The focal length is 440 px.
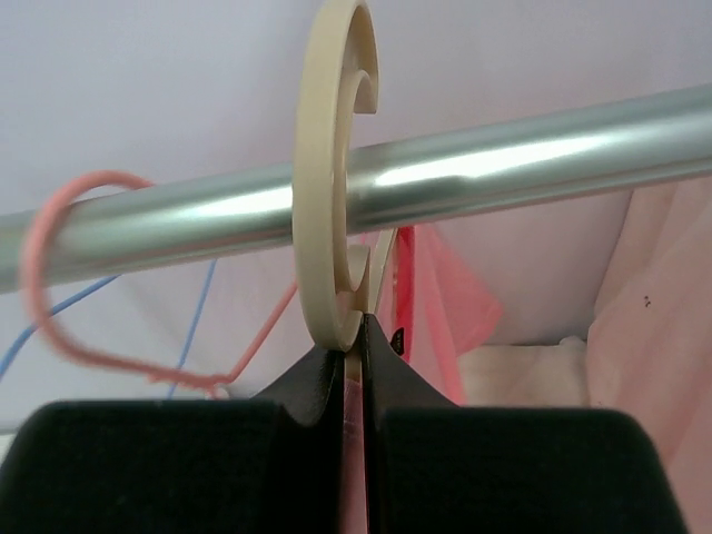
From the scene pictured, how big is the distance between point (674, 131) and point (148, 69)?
0.29 m

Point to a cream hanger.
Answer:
(328, 167)

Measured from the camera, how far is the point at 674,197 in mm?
316

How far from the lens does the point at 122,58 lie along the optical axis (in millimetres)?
268

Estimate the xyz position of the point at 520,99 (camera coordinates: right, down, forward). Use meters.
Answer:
(0.115, -0.123, 0.313)

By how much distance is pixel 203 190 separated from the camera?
0.322ft

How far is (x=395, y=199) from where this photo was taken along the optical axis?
9.8 centimetres

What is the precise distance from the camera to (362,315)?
137 millimetres

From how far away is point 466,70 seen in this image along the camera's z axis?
0.963 ft

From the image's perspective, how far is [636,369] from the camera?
0.35 m

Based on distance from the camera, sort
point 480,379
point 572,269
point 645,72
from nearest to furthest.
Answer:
1. point 645,72
2. point 572,269
3. point 480,379

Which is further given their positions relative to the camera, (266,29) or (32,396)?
(32,396)

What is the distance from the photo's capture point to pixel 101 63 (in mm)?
270

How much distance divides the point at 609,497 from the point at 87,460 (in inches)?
1.48

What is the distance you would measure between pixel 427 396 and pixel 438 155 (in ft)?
0.17

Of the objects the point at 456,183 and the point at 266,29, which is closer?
the point at 456,183

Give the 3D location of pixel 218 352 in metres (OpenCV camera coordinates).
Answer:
(-0.178, 0.103, 0.542)

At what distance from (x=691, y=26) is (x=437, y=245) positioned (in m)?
0.24
